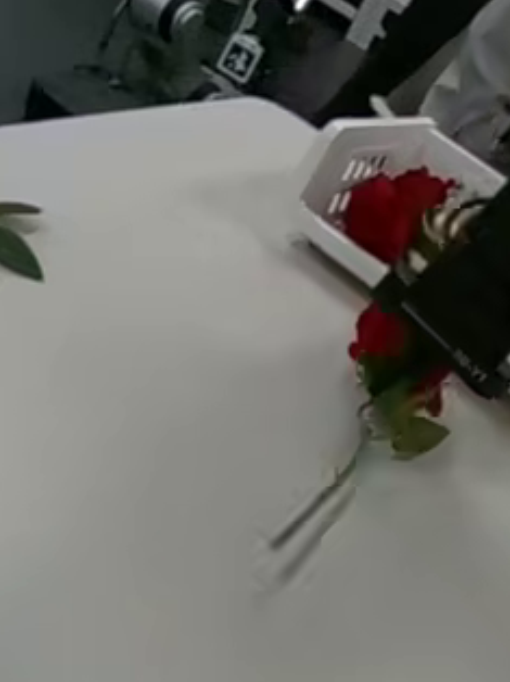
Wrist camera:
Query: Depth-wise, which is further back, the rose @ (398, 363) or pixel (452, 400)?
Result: Pixel (452, 400) is deeper.
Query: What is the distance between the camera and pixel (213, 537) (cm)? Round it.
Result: Estimated at 48 centimeters.
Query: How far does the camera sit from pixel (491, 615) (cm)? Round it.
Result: I'd estimate 53 centimeters.
